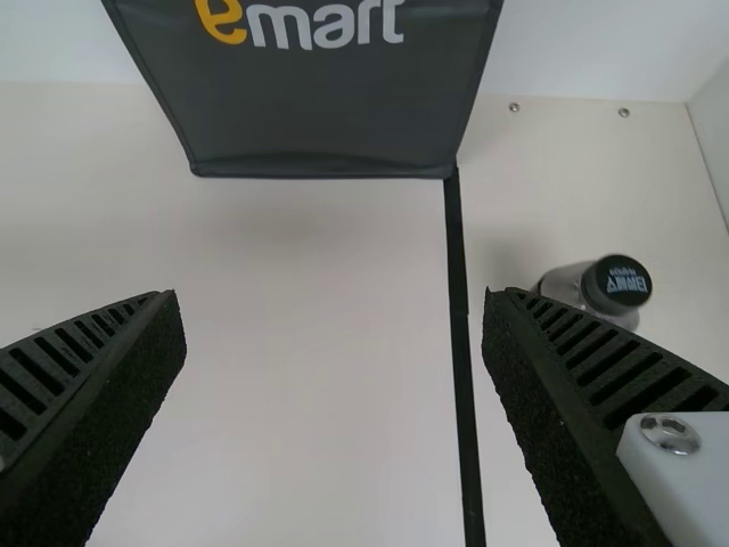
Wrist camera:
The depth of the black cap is 28.9 cm.
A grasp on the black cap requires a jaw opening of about 4.2 cm.
